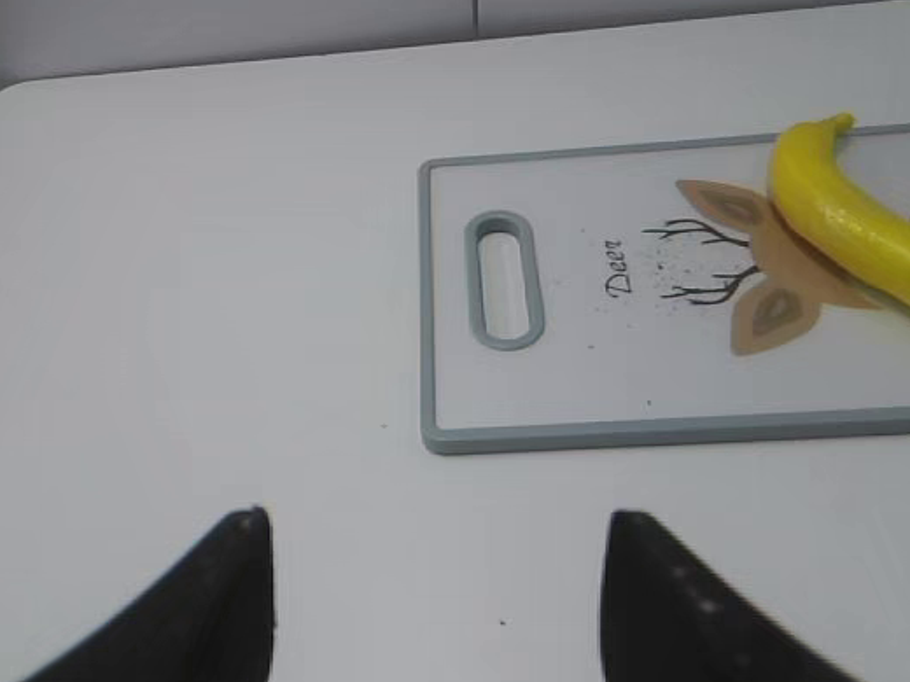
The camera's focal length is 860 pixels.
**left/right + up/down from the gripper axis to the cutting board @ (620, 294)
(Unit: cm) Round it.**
10 right; 7 down

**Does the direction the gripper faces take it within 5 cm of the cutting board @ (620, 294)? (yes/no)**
no

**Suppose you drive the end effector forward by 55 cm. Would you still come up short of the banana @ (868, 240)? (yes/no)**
no

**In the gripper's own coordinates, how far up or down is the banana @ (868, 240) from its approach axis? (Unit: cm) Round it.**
3 down

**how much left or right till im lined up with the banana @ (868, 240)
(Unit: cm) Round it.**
22 right

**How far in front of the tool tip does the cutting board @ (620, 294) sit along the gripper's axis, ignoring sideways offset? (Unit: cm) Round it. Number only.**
35

